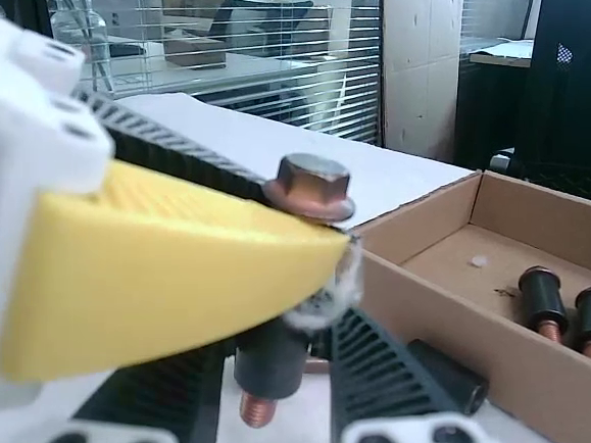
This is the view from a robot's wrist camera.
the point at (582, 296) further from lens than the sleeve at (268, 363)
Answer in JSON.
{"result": true}

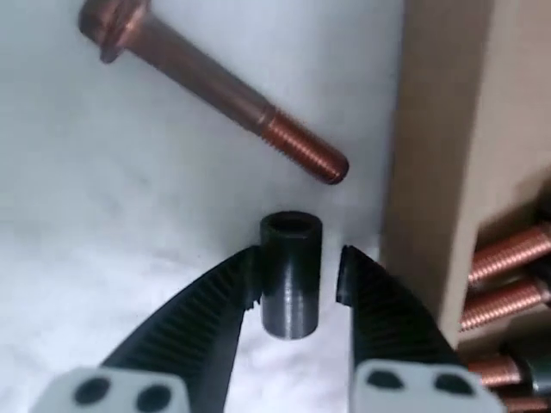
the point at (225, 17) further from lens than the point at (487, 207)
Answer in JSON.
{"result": false}

